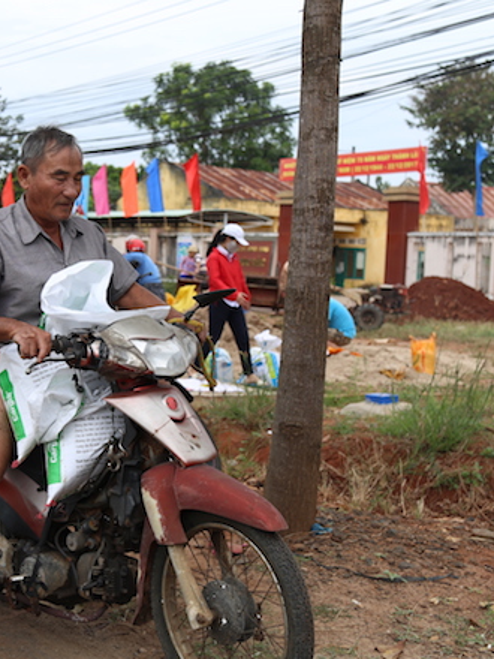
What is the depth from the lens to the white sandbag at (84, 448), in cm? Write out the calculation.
Opposite edges: (46, 484), (123, 416)
Physical span parallel to the image plane ≈ 34.5 cm
Span in the image = sqrt((123 - 46)^2 + (484 - 416)^2) = 103 px
Focal length ≈ 900 px
Distance from the camera = focal length * physical span / span in the image = 900 * 34.5 / 103 = 301.5 cm
